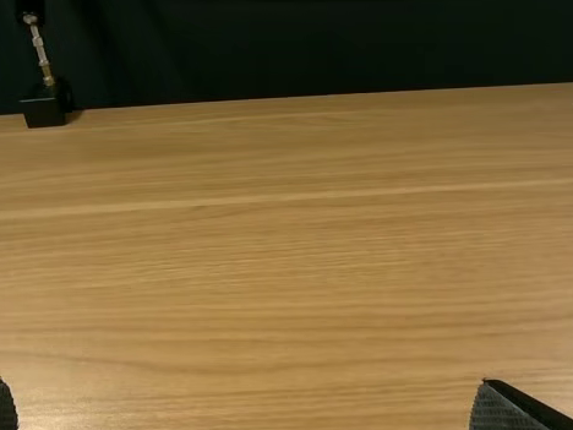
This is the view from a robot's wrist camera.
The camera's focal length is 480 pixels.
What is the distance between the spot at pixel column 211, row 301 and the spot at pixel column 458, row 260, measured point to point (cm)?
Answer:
17.8 cm
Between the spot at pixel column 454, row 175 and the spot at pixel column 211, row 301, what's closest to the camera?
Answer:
The spot at pixel column 211, row 301
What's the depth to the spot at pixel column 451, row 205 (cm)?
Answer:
41.0 cm
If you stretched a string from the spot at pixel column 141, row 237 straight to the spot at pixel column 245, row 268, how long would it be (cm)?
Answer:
9.4 cm
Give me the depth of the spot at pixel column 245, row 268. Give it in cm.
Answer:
34.1 cm
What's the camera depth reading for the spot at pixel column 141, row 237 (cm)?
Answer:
37.1 cm
